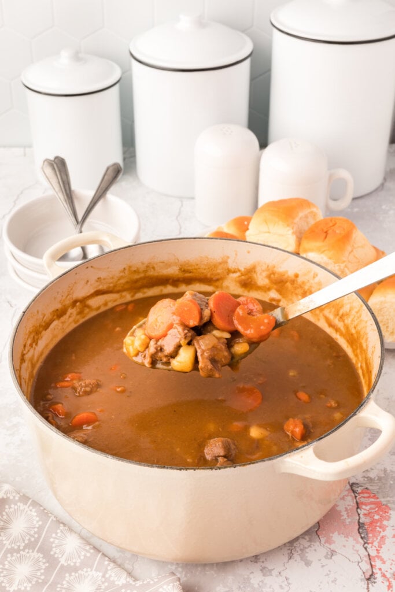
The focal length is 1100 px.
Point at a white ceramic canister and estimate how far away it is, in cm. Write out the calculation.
Location: (185, 94)
Opposite edges: (155, 188), (208, 21)
Apparent size = √((208 - 155)² + (188 - 21)²) = 175 px
Real size ≈ 19.9 cm
Distance from the camera = focal length · real size / apparent size = 1100 · 19.9 / 175 = 125.1 cm
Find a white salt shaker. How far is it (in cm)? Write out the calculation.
Location: (226, 173)
Opposite edges: (220, 223), (231, 124)
Apparent size = √((231 - 220)² + (223 - 124)²) = 100 px
Real size ≈ 11.2 cm
Distance from the camera = focal length · real size / apparent size = 1100 · 11.2 / 100 = 123.2 cm
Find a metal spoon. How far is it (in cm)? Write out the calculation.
Location: (64, 198)
Opposite edges: (55, 156), (78, 261)
Apparent size = √((78 - 55)² + (261 - 156)²) = 107 px
Real size ≈ 11.5 cm
Distance from the camera = focal length · real size / apparent size = 1100 · 11.5 / 107 = 118.2 cm
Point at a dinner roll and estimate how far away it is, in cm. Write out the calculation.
Location: (283, 222)
Opposite edges: (246, 236), (319, 210)
Apparent size = √((319 - 246)² + (236 - 210)²) = 77 px
Real size ≈ 7.8 cm
Distance from the camera = focal length · real size / apparent size = 1100 · 7.8 / 77 = 111.4 cm
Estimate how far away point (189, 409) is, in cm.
92.9
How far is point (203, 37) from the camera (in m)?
1.226
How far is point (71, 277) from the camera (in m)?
0.976
